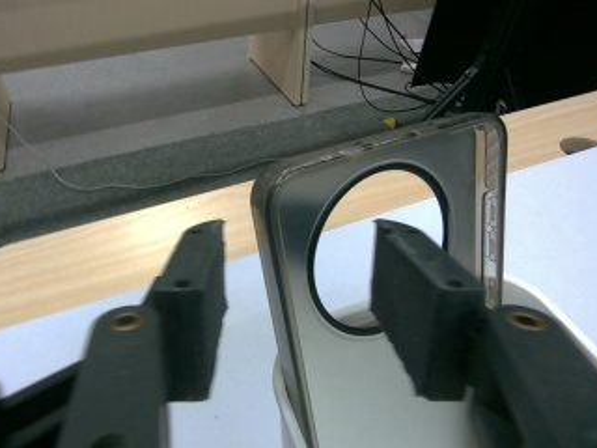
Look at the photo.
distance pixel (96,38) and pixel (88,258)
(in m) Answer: 1.25
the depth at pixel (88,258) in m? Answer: 0.29
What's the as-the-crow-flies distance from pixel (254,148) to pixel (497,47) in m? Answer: 0.86
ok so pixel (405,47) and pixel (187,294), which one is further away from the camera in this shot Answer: pixel (405,47)
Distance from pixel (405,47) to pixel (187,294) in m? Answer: 2.14
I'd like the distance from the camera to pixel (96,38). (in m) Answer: 1.25
